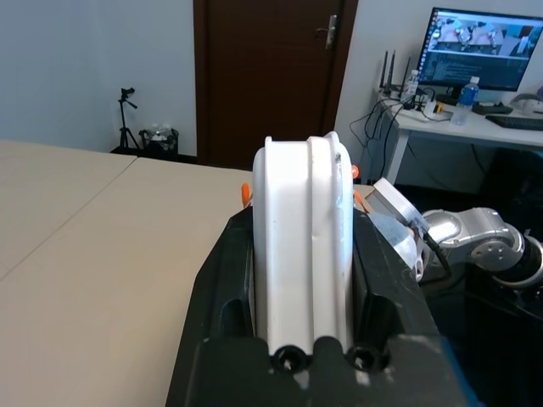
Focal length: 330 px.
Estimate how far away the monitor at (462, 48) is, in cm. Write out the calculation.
True size ≈ 58.9 cm
Endpoints: (423, 45), (530, 55)
Size in the image = sqrt((530 - 423)^2 + (55 - 45)^2) = 107 px
Depth = focal length * true size / size in the image = 330 * 58.9 / 107 = 181.7 cm
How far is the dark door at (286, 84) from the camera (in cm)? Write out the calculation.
True size ≈ 96.9 cm
Endpoints: (196, 84), (341, 84)
Size in the image = 341 - 196 = 145 px
Depth = focal length * true size / size in the image = 330 * 96.9 / 145 = 220.5 cm
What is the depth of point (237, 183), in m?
0.764
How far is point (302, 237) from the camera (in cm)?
9.4
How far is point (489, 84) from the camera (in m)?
1.898
